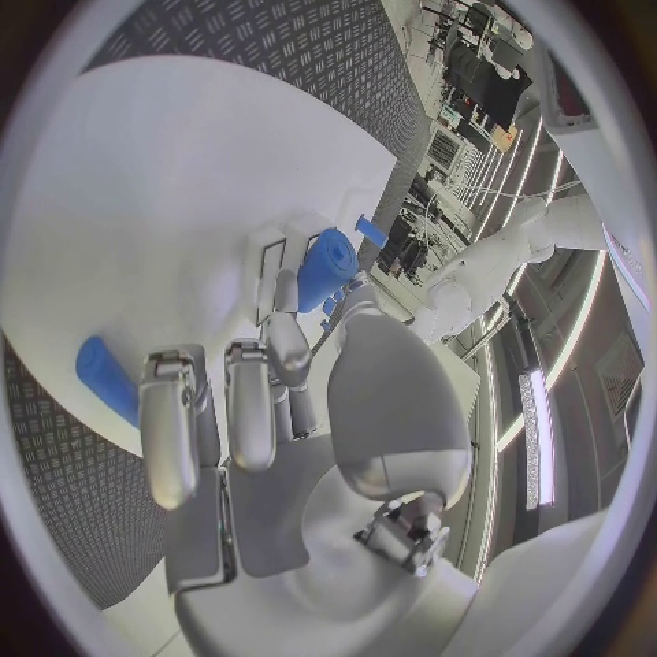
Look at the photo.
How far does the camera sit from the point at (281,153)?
Measured from the camera, the point at (281,153) is 79 mm away.
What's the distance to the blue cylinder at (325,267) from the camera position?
The camera's distance to the blue cylinder at (325,267) comes out to 117 mm.
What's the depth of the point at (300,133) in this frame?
In camera coordinates, the point at (300,133) has a depth of 80 mm.
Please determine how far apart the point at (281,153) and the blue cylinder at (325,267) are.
Measured point to point, the point at (281,153) and the blue cylinder at (325,267) are 61 mm apart.
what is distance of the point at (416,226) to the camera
The camera is separated from the point at (416,226) by 1563 mm.
